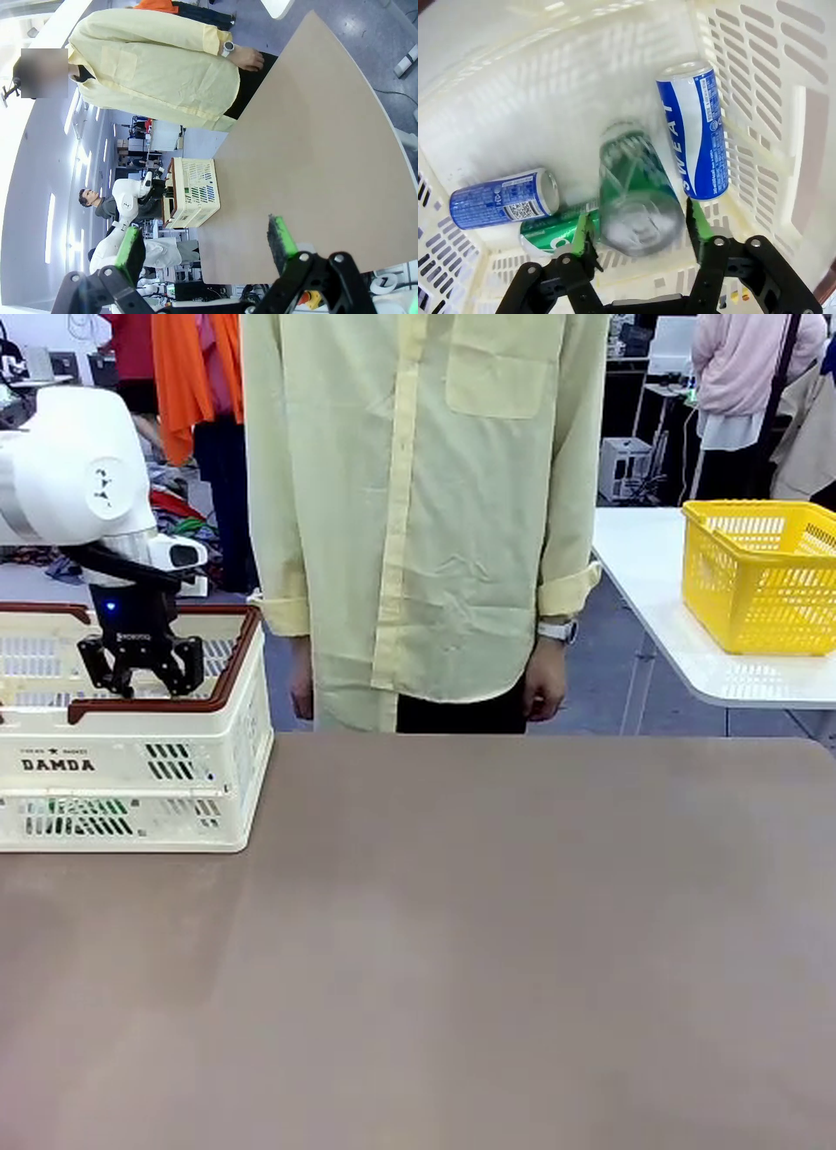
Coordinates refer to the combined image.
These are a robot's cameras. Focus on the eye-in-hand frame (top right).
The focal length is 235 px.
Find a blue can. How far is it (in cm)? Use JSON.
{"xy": [694, 130], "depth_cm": 20.2}
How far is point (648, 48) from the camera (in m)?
0.20
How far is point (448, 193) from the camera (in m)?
0.26
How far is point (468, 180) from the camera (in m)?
0.25
